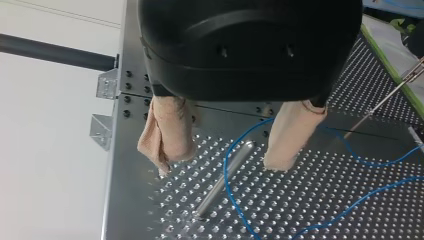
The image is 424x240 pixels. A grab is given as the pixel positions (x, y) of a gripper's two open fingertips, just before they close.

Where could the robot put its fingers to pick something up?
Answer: [[228, 150], [247, 171]]

